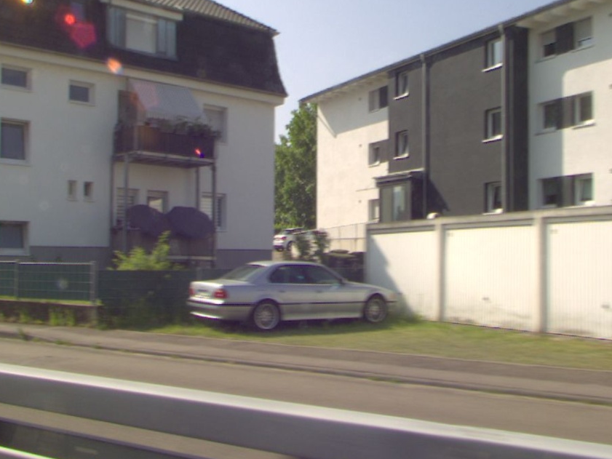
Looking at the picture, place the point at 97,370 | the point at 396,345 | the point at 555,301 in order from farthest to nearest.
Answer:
the point at 555,301 → the point at 396,345 → the point at 97,370

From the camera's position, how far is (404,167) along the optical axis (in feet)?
110

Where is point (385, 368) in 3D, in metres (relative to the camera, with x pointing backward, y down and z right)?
(-10.89, 2.04, 1.20)

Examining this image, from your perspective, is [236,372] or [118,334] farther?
[118,334]

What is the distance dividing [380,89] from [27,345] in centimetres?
2679

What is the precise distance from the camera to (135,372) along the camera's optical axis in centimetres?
1029

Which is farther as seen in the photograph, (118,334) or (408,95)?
(408,95)

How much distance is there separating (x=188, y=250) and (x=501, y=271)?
12.0 metres

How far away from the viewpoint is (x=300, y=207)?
2515 inches

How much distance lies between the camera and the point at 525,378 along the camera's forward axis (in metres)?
10.2

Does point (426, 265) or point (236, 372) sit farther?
point (426, 265)

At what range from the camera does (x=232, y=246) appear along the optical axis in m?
27.7

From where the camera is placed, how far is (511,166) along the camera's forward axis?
27.9m

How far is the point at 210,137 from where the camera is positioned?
82.1 feet

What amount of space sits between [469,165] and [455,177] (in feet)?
3.07

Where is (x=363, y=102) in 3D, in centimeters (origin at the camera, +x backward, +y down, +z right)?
(-3811, -649, 300)

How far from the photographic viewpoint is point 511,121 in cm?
2796

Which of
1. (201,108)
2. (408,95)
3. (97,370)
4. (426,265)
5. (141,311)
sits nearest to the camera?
(97,370)

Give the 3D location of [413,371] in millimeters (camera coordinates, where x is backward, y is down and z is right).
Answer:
(-10636, 2024, 1581)

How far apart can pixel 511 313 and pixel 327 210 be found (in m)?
25.8

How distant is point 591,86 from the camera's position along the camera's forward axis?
26029 millimetres

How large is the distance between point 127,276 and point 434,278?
7312 millimetres

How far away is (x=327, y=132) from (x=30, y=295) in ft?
86.9
